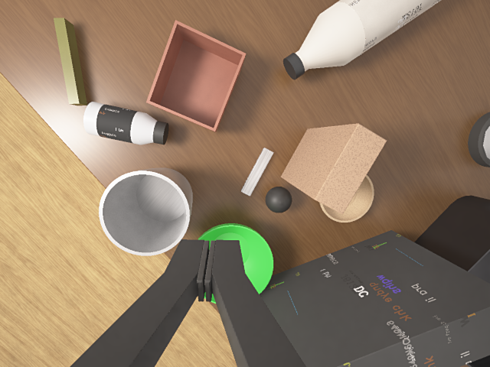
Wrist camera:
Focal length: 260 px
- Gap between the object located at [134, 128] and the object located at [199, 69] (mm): 13
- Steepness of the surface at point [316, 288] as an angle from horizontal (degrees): 90
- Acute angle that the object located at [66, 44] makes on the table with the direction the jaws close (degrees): 85
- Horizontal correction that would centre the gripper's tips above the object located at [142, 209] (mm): 93
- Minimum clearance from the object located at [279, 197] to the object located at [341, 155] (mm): 11
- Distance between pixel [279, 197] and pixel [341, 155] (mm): 136
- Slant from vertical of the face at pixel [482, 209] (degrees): 0
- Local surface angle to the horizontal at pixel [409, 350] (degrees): 0
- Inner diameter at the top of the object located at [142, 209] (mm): 92
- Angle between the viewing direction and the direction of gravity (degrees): 11
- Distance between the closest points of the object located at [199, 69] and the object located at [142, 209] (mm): 69
